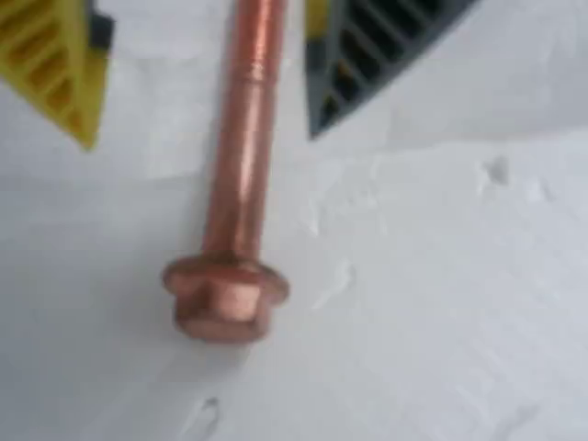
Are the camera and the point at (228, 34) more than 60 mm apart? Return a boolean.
True
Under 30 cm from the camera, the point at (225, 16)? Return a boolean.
True
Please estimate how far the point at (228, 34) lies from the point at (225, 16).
I get 0.6 cm.
